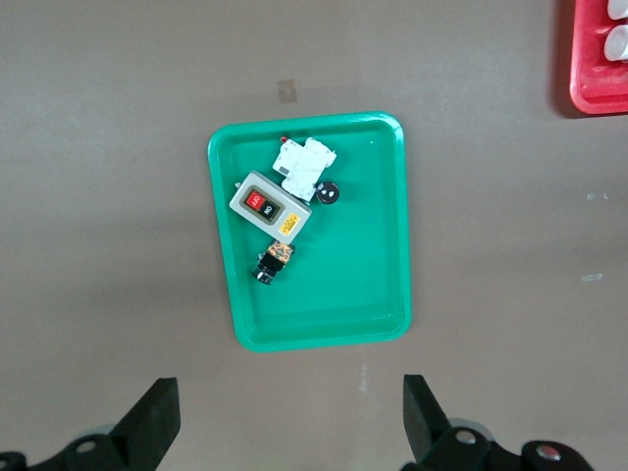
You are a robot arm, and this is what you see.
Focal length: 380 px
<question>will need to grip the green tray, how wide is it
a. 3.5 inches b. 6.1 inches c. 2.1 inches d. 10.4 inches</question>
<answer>d</answer>
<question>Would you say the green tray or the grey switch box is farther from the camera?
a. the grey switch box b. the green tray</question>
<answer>b</answer>
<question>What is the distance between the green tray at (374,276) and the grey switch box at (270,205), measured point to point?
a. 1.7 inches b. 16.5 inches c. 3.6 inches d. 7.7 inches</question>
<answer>d</answer>
